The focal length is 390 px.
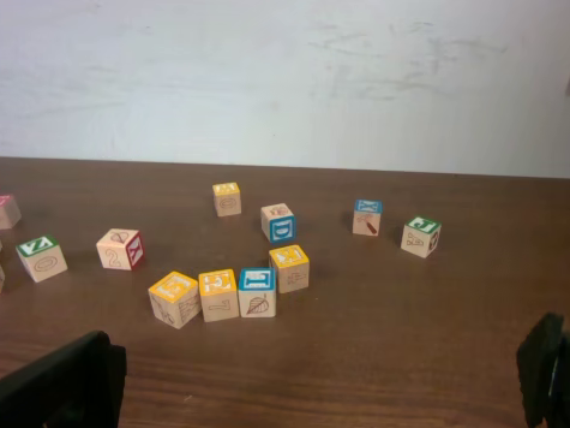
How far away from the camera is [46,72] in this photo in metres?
0.605

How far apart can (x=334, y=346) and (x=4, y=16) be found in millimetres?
642

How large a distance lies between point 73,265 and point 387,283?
325mm

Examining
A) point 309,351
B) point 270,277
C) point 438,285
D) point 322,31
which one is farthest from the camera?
point 322,31

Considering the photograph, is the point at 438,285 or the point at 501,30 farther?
the point at 501,30

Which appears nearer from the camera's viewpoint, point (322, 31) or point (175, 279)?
point (175, 279)

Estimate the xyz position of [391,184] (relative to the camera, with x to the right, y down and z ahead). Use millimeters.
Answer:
(162, -44, 580)

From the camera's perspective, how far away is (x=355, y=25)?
52.9 cm

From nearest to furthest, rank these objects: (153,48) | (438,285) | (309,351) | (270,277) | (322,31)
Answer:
(309,351) < (270,277) < (438,285) < (322,31) < (153,48)

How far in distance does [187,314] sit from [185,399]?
0.075 m

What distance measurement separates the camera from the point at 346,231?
0.466 metres

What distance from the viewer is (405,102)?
1.875 ft

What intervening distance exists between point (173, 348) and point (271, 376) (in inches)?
3.35

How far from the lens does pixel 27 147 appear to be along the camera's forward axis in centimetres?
67.2

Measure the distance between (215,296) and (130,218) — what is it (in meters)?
0.228

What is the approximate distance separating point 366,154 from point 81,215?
417 mm

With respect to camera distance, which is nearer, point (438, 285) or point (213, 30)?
point (438, 285)

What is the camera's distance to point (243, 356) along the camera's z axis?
0.308 metres

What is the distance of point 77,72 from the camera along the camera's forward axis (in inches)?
23.63

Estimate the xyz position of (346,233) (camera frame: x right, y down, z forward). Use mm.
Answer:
(73, 23, 460)

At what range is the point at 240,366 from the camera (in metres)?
0.300

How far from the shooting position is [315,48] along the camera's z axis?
1.802ft

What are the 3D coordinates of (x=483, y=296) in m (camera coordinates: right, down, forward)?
(0.189, 0.078, 0.361)
